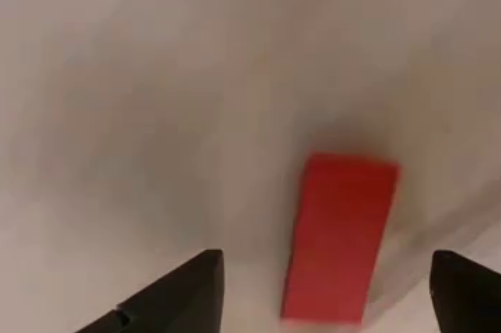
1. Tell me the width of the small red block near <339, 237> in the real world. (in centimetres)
Close to 2.1 cm.
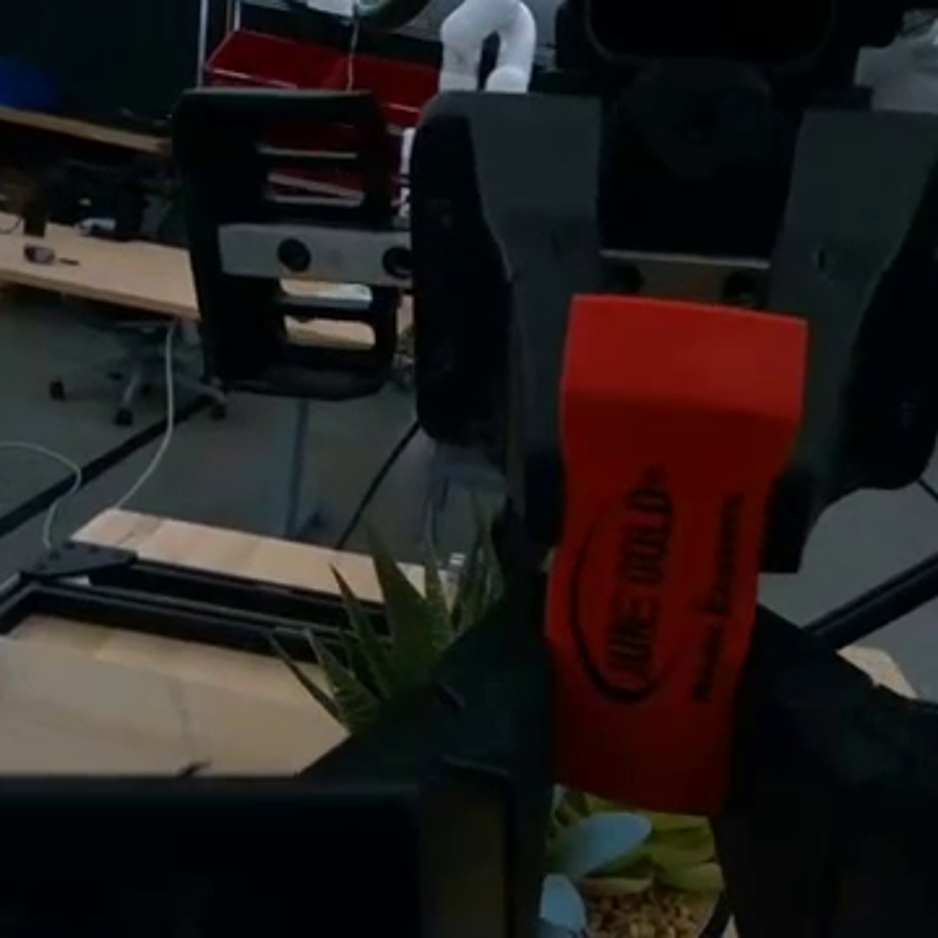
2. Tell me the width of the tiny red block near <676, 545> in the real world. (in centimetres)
Close to 1.9 cm.
